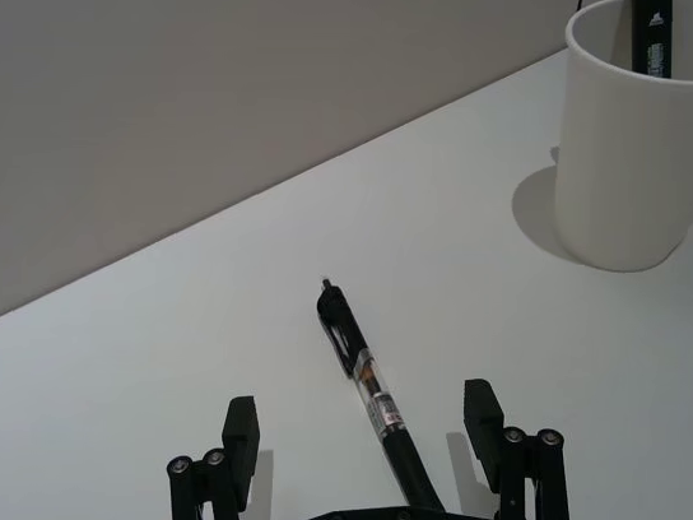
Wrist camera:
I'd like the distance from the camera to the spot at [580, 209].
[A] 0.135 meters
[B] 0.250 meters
B
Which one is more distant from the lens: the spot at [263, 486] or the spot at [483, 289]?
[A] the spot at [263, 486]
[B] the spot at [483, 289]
B
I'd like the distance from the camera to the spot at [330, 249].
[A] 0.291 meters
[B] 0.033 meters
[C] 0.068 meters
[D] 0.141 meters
A
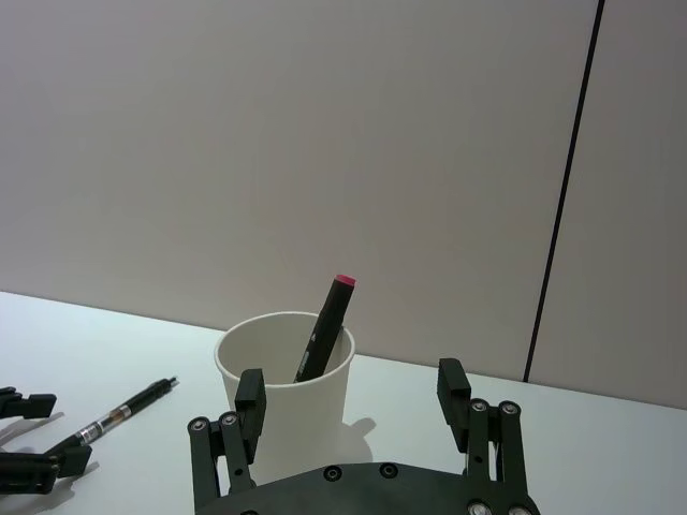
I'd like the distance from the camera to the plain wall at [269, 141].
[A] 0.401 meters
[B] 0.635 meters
A
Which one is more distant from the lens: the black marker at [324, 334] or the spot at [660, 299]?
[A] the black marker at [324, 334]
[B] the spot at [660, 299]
B
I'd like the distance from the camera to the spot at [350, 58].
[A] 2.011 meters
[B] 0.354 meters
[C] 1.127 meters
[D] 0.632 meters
B
